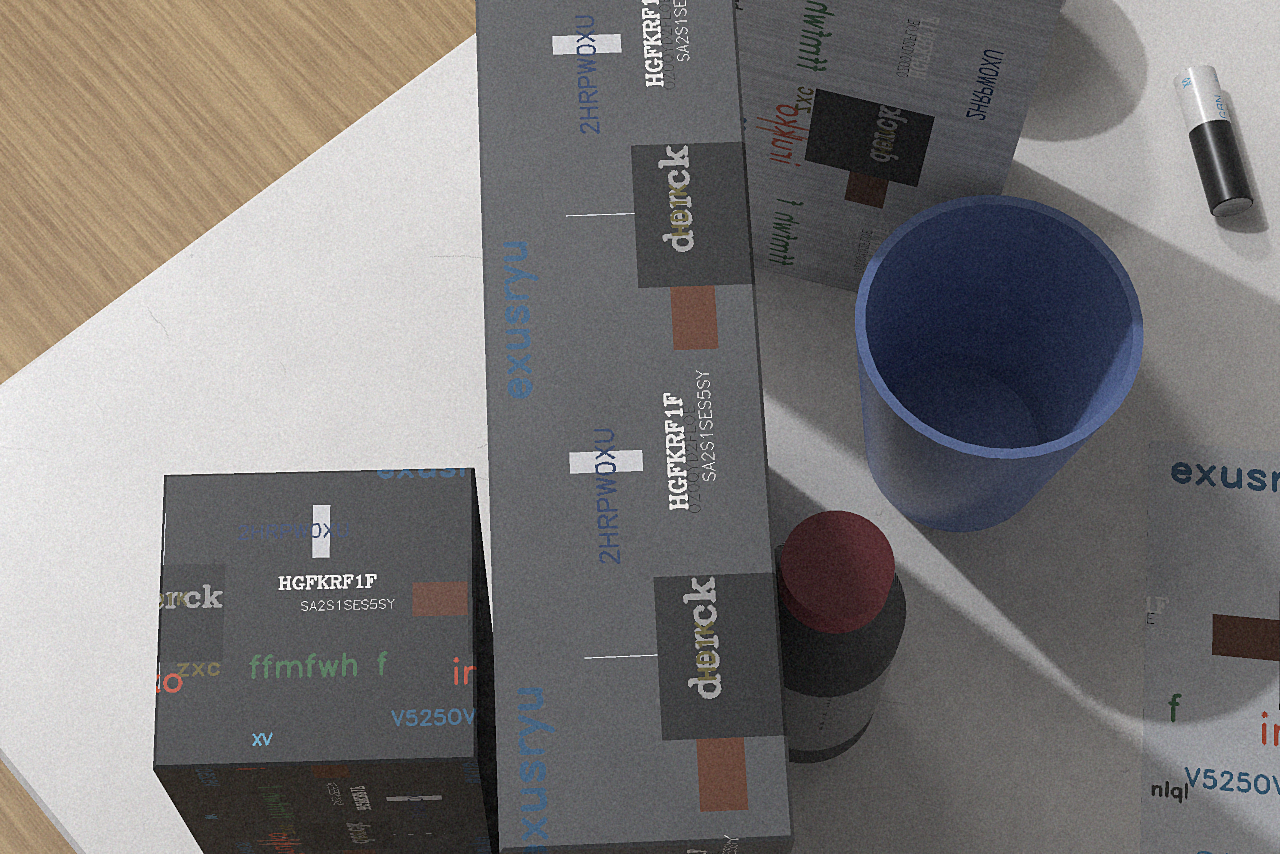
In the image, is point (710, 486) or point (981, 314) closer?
point (710, 486)

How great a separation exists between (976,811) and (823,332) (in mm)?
163

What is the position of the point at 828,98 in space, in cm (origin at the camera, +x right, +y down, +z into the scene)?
(5.3, -9.3, 74.3)

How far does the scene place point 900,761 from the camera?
794 mm

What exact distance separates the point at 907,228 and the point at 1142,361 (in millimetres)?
128

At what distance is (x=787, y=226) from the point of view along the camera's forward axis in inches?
32.33

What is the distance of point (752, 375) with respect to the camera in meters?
0.533

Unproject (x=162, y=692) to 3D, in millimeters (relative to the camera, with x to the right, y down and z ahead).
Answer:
(-107, 59, 588)

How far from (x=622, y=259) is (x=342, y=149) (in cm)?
34.4

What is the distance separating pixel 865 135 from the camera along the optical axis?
756mm

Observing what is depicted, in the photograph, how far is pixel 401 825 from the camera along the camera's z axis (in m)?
0.638

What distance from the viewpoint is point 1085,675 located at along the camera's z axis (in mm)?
805

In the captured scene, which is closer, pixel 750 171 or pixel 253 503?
pixel 253 503

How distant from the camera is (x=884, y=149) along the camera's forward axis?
0.761 m

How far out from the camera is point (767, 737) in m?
0.505

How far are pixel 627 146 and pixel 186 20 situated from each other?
1.082m

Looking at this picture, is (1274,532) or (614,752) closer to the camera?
(614,752)
